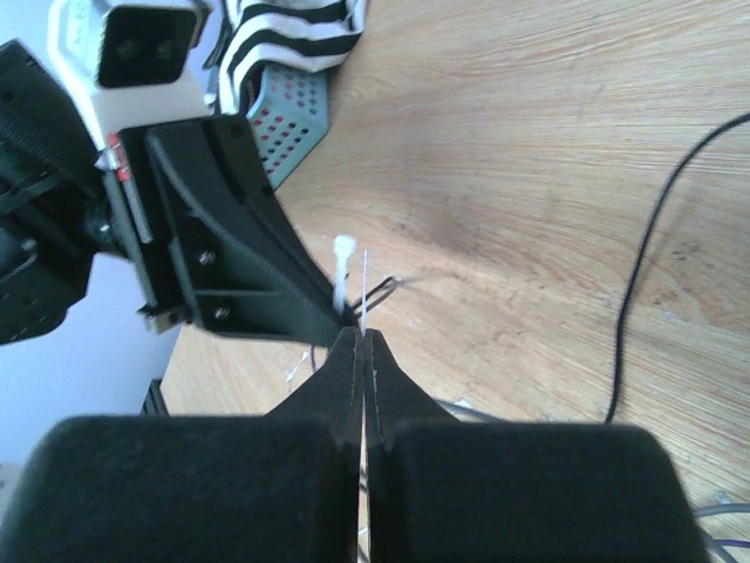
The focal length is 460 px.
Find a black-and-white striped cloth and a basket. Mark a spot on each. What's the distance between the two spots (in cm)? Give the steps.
Black-and-white striped cloth: pixel (308, 35), depth ≈ 48.2 cm
Basket: pixel (287, 116), depth ≈ 46.3 cm
Difference in the image plane ≈ 9.5 cm
Depth difference = 48.2 - 46.3 = 1.9 cm
Straight-line distance = √(difference in the image plane² + depth difference²) = √(9.5² + 1.9²) = 9.7 cm
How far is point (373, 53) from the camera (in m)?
0.463
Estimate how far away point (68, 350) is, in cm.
71.0
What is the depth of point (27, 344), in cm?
67.8
